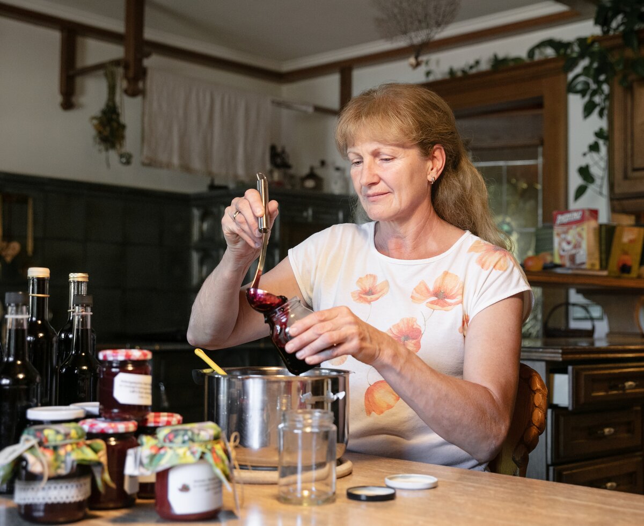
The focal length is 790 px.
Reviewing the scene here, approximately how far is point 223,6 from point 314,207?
1573mm

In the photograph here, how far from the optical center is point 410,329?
1633mm

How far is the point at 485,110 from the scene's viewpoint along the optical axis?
5355mm

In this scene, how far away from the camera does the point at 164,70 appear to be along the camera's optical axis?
592 cm

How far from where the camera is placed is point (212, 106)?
5910 millimetres

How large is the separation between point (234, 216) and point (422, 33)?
4.17 m

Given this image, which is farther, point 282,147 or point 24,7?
point 282,147

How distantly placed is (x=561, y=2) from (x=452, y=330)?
2.99 m

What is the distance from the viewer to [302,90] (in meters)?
6.70

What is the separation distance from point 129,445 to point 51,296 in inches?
183

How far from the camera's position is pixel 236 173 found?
6.00m

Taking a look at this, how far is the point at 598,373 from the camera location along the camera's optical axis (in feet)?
8.93

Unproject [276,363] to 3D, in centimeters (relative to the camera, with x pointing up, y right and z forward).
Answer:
(-72, -33, 566)

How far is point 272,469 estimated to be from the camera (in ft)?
3.70

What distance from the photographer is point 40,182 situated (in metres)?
5.26

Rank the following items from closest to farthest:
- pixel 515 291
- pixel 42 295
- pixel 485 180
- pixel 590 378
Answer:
pixel 42 295 < pixel 515 291 < pixel 485 180 < pixel 590 378

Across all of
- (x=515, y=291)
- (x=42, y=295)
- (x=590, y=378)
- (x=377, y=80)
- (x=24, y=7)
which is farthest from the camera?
(x=377, y=80)

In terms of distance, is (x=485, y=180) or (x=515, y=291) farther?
(x=485, y=180)

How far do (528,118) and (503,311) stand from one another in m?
3.93

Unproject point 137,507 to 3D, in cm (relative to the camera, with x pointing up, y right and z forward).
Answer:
(-31, -23, 99)

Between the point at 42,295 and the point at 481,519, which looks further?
the point at 42,295

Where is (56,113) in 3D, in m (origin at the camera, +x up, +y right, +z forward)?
(1.03, -1.82, 5.39)

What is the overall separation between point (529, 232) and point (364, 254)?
142 inches
